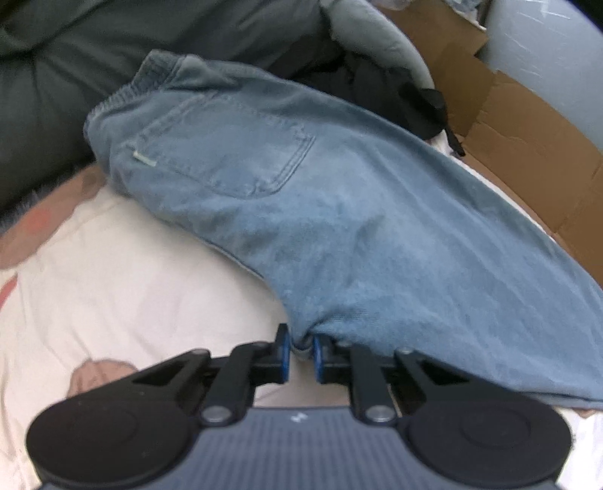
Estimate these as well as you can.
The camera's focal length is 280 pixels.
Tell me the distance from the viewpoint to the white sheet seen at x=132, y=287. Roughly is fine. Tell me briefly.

Estimated at 177 mm.

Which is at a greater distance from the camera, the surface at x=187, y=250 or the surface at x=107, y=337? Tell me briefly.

Probably the surface at x=187, y=250.

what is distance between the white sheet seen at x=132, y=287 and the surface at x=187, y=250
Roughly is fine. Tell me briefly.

~52 mm

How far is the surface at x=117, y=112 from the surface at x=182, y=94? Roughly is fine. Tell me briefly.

Around 79 mm.

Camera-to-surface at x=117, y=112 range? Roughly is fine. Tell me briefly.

Looks like 219 mm.

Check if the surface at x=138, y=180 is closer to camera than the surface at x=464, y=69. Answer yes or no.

Yes.

